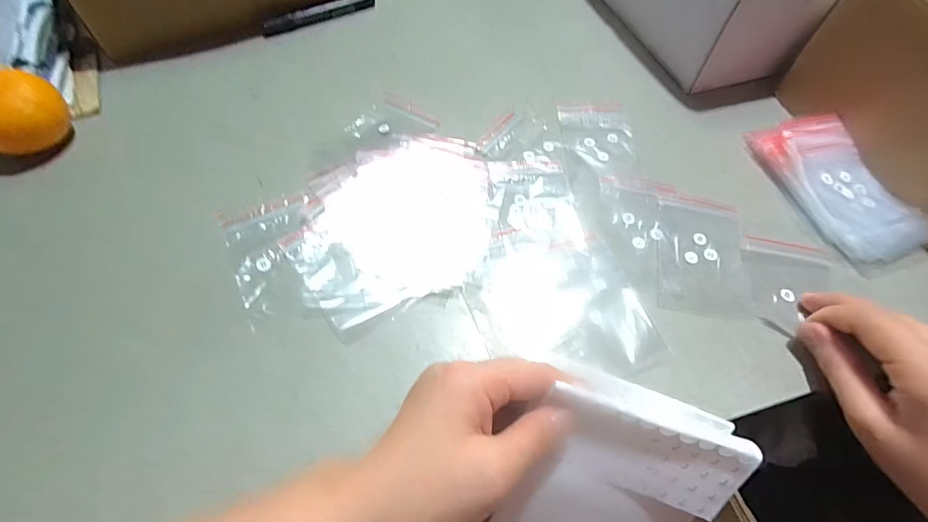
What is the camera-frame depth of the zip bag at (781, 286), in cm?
32.7
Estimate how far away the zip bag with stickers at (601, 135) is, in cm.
40.8
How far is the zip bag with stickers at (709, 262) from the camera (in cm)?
34.3
